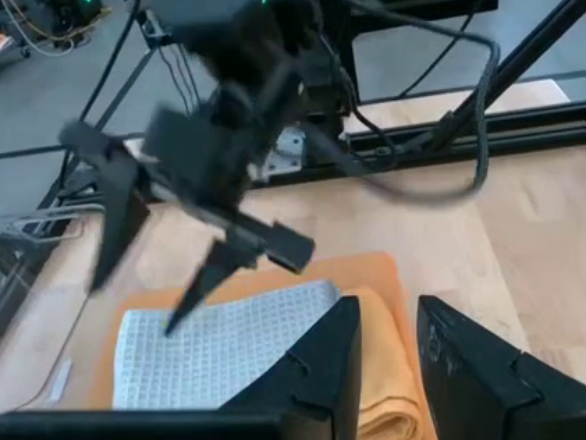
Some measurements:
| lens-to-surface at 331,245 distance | 505mm |
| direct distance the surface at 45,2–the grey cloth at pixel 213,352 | 4571mm |
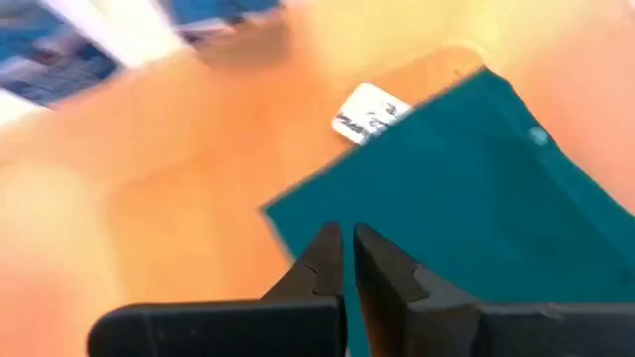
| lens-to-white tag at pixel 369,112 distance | 173mm |
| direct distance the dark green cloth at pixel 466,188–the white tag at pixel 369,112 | 68mm |
